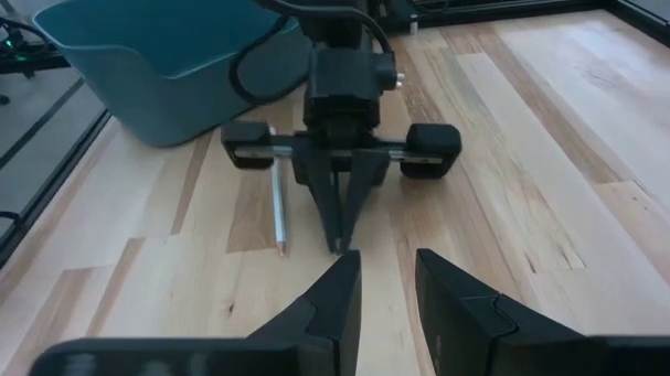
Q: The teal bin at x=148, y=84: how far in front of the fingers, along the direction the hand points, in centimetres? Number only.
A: 24.7
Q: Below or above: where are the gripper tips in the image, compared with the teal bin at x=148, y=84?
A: below
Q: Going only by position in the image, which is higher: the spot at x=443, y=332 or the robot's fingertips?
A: the robot's fingertips
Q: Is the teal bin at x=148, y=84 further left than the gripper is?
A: yes
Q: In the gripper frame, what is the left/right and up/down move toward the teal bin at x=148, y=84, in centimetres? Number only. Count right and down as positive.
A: -20.0, -4.1
